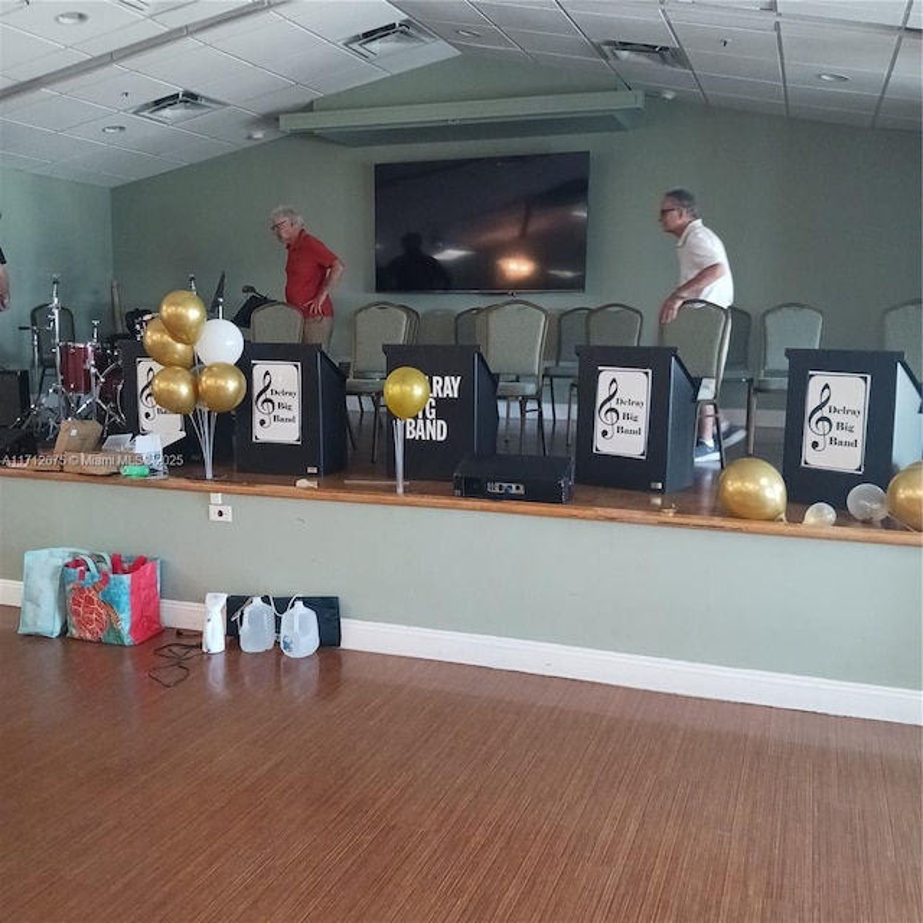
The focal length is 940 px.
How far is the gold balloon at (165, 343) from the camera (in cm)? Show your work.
Edge pixels: (144, 327), (191, 368)
Actual span ≈ 25.6 cm
Apparent span = √((191 − 144)² + (368 − 327)²) = 62 px
Depth = focal length × actual span ÷ apparent span = 940 × 25.6 ÷ 62 = 388.1 cm
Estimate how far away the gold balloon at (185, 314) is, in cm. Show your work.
Edge pixels: (183, 289), (183, 344)
Actual span ≈ 21.9 cm
Apparent span = 344 − 289 = 55 px
Depth = focal length × actual span ÷ apparent span = 940 × 21.9 ÷ 55 = 374.3 cm
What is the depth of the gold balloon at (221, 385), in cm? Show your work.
Edge pixels: (221, 363), (221, 413)
Actual span ≈ 20.1 cm
Apparent span = 413 − 363 = 50 px
Depth = focal length × actual span ÷ apparent span = 940 × 20.1 ÷ 50 = 377.9 cm
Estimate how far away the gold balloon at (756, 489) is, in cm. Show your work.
Edge pixels: (718, 489), (786, 489)
Actual span ≈ 22.7 cm
Apparent span = 786 − 718 = 68 px
Depth = focal length × actual span ÷ apparent span = 940 × 22.7 ÷ 68 = 313.8 cm
